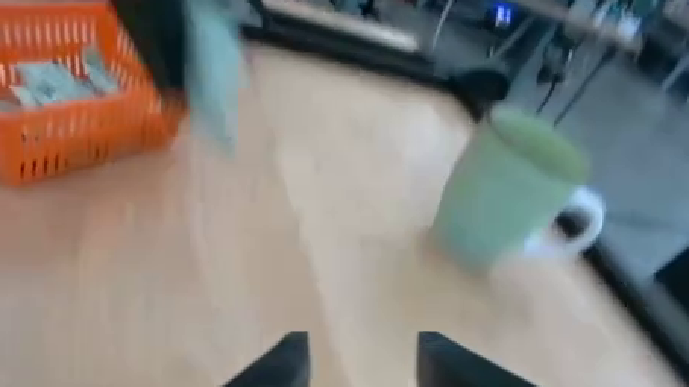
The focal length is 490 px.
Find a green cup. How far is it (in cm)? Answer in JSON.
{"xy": [521, 170], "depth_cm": 33.1}
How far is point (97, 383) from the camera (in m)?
0.23
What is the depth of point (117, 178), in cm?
32.1
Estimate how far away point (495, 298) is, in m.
0.39
